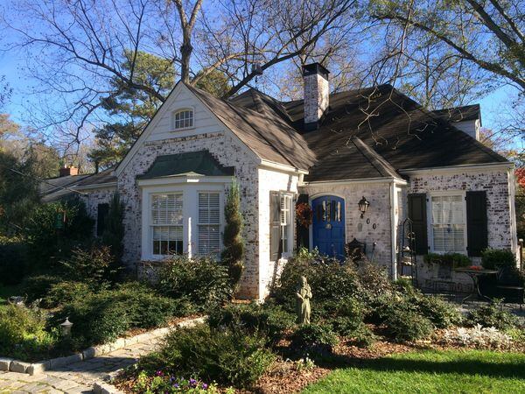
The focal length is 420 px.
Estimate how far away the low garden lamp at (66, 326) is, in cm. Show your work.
Edge pixels: (68, 317), (63, 336)
True size ≈ 32.5 cm
Size in the image = √((68 − 63)² + (336 − 317)²) = 20 px
Distance from the camera = focal length × true size ÷ size in the image = 420 × 32.5 ÷ 20 = 682.5 cm
